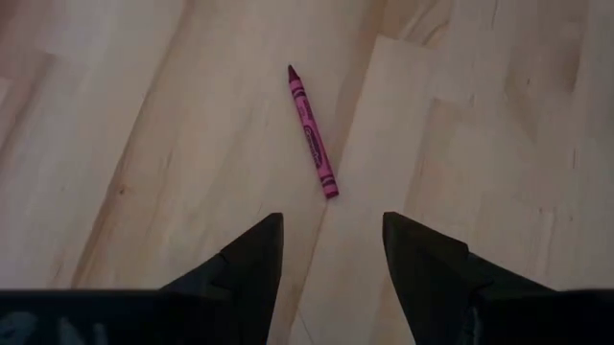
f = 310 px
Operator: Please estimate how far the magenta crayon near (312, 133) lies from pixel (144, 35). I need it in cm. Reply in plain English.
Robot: The distance separating the magenta crayon near (312, 133) and pixel (144, 35) is roughly 13.9 cm.
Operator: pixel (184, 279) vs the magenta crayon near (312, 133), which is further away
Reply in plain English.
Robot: As for pixel (184, 279) and the magenta crayon near (312, 133), the farther away is the magenta crayon near (312, 133).
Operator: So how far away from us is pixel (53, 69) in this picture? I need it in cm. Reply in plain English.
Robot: From the lens, pixel (53, 69) is about 21.3 cm away.
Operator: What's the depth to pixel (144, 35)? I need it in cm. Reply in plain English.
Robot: Pixel (144, 35) has a depth from the camera of 21.7 cm.
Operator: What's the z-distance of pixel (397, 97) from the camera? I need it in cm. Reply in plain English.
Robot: From the lens, pixel (397, 97) is about 20.8 cm away.
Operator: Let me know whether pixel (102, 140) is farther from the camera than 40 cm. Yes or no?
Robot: No
